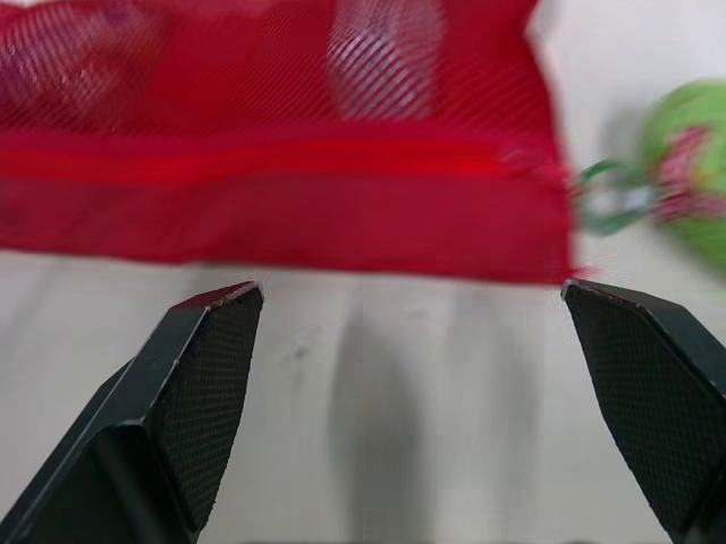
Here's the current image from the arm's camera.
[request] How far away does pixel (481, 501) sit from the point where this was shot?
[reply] 10.9 centimeters.
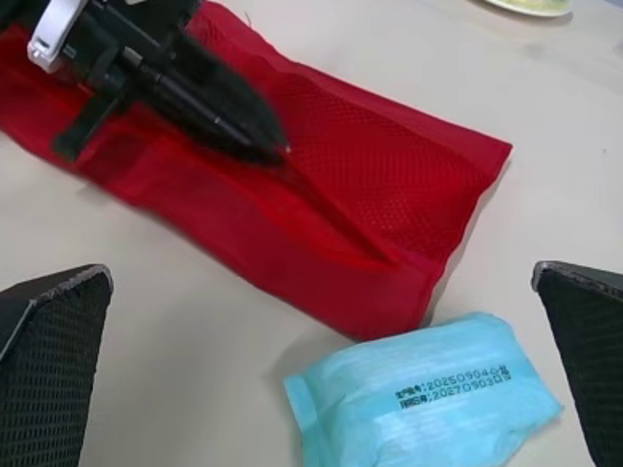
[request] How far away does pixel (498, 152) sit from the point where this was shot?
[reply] 37.1 centimeters.
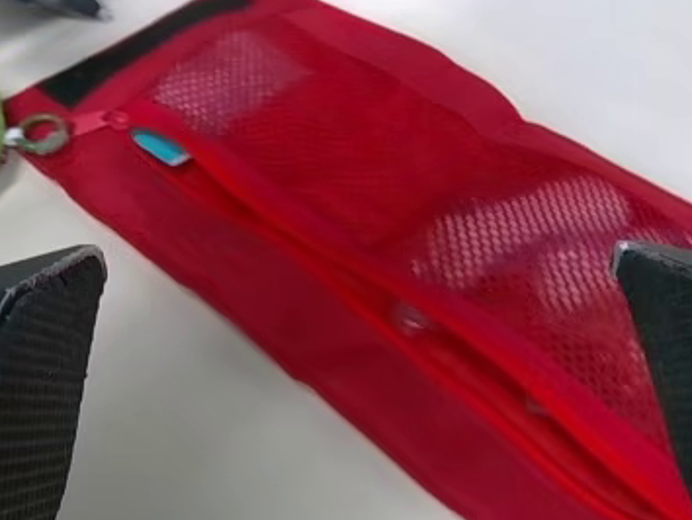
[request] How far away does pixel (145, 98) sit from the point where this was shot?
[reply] 33.2 centimeters.
